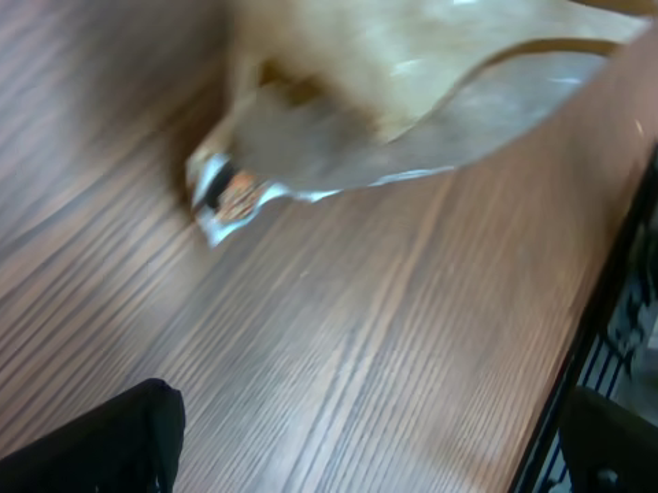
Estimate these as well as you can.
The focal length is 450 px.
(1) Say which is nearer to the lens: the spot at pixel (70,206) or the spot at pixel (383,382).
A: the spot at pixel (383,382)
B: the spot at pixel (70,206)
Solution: B: the spot at pixel (70,206)
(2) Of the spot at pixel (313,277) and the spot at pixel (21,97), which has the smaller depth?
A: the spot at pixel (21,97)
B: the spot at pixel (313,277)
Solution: A: the spot at pixel (21,97)
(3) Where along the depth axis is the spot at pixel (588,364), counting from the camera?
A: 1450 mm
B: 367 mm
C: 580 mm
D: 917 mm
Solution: B: 367 mm
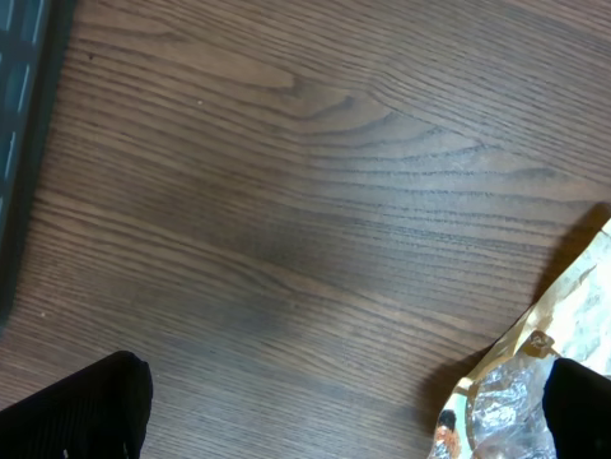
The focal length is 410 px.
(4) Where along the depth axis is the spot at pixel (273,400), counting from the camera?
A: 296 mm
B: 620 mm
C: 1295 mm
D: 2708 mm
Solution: A: 296 mm
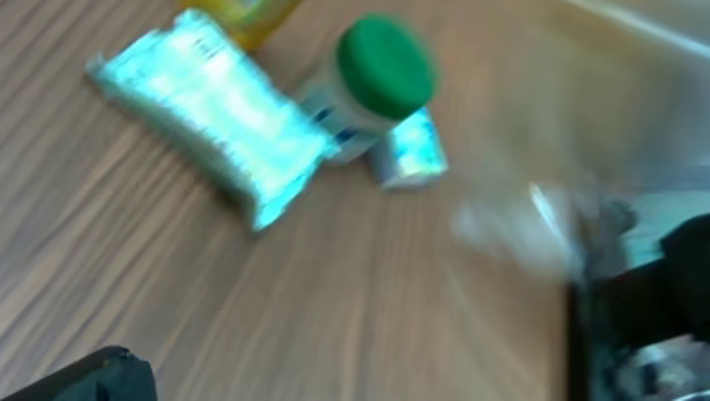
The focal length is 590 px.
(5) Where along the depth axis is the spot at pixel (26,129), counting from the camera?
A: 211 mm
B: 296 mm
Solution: B: 296 mm
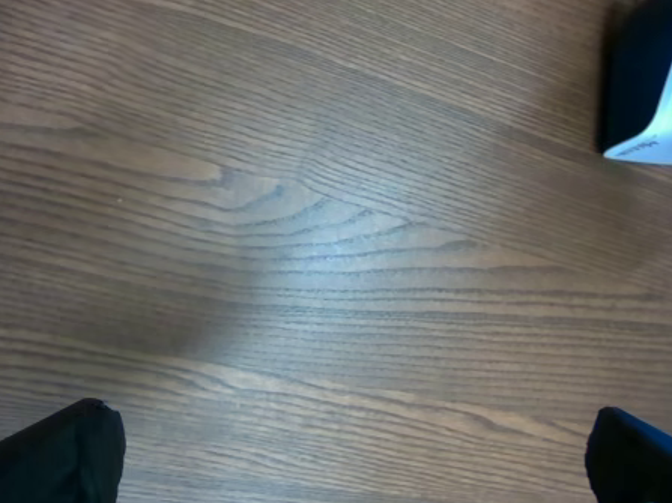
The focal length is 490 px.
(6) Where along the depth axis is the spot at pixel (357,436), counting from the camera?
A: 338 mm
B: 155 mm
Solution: A: 338 mm
